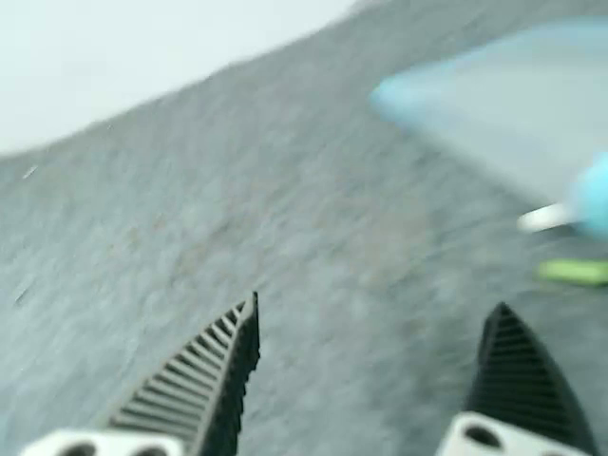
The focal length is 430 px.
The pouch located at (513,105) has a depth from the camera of 27 cm.
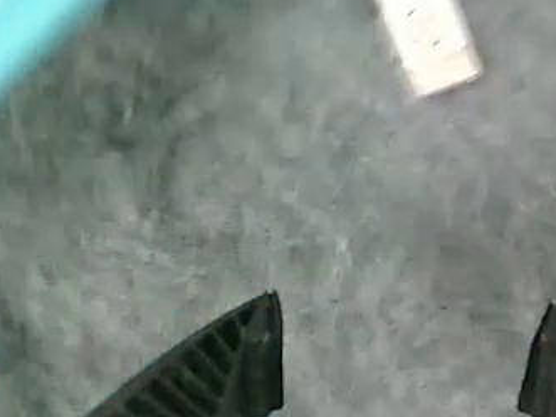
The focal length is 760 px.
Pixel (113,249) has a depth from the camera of 20 cm.
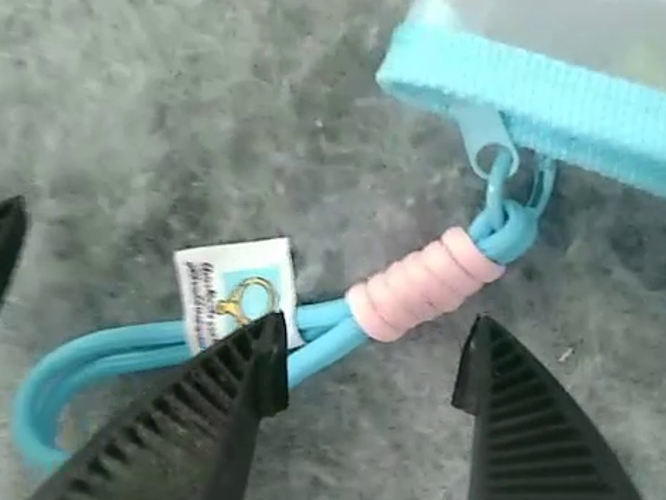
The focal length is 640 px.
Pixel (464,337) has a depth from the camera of 15 cm.
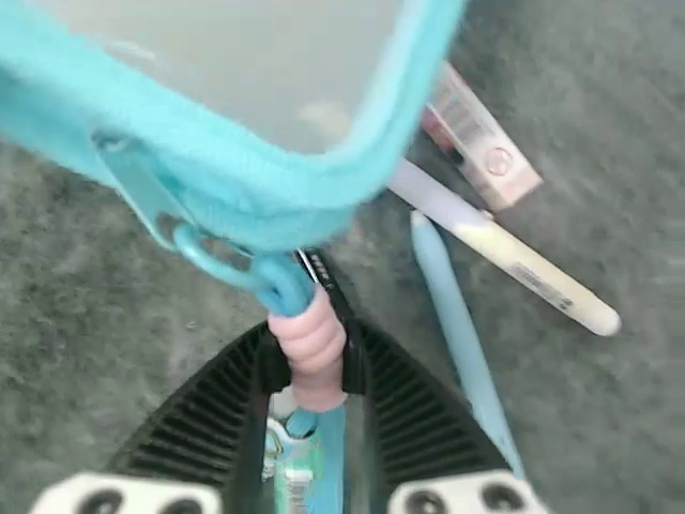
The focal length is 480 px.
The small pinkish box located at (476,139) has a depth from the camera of 18 cm.
